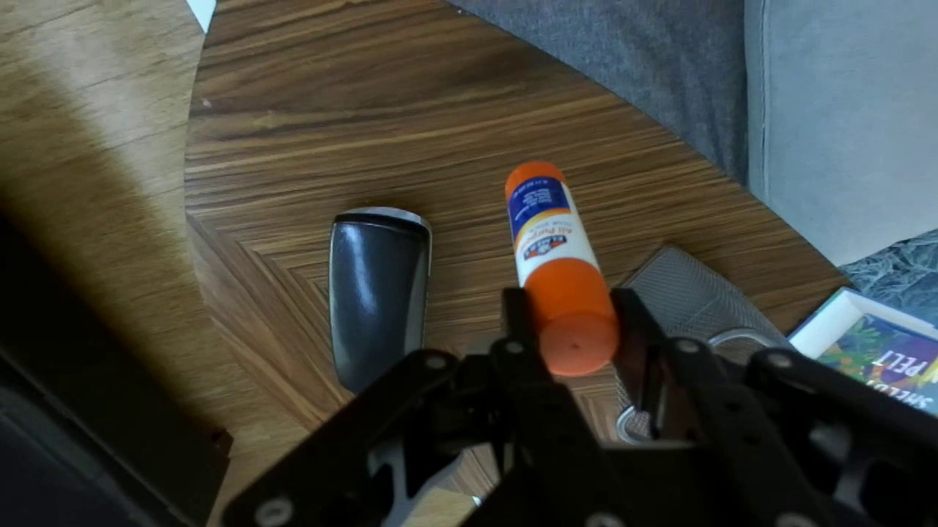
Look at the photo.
If this photo were printed and then turned round through a half circle, which side would the book be on, left or right?
[A] right
[B] left
-> B
If the robot shifts sideways to the camera's right, does it go toward or away from the book?
[A] away from
[B] toward
-> B
